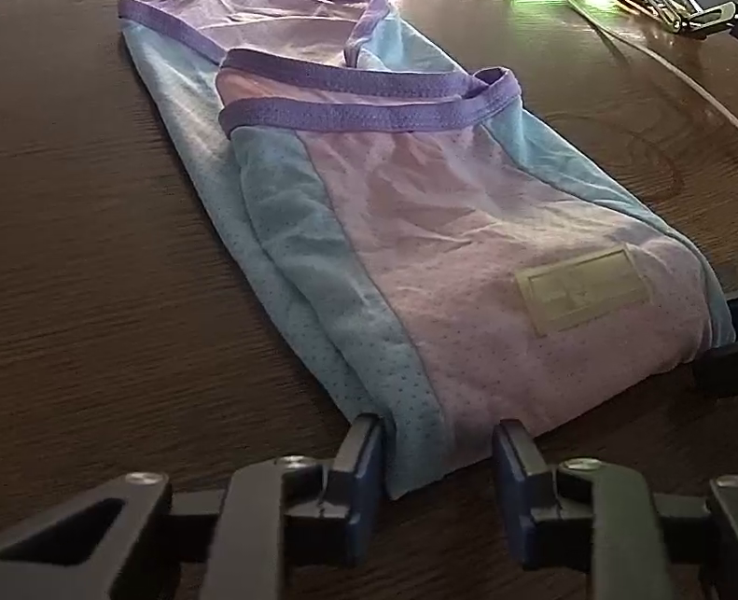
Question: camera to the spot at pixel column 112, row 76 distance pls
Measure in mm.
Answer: around 309 millimetres

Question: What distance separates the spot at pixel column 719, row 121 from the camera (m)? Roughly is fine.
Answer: around 0.39 metres

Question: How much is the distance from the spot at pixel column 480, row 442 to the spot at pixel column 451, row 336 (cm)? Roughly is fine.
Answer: around 3 centimetres

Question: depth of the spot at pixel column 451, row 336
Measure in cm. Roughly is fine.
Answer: around 17 centimetres

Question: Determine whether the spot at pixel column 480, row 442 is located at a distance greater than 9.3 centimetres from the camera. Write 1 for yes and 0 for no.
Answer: 1

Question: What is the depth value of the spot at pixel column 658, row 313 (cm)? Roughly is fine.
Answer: around 19 centimetres

